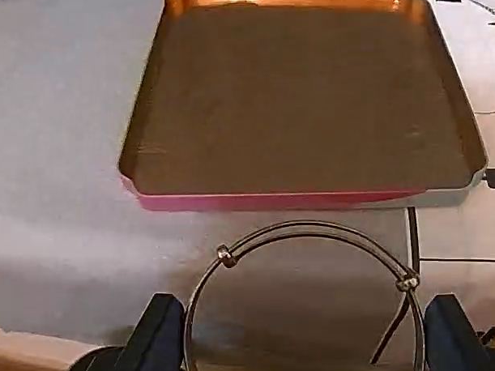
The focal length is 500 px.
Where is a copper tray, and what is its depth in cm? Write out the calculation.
Location: (275, 94)
Edges: (137, 97), (463, 90)
Span in the image = √((463 − 137)² + (97 − 90)²) = 326 px
Real span ≈ 25.7 cm
Depth = focal length × real span ÷ span in the image = 500 × 25.7 ÷ 326 = 39.4 cm
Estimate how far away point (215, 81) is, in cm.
39.4
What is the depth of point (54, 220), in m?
0.31
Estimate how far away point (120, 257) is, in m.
0.30
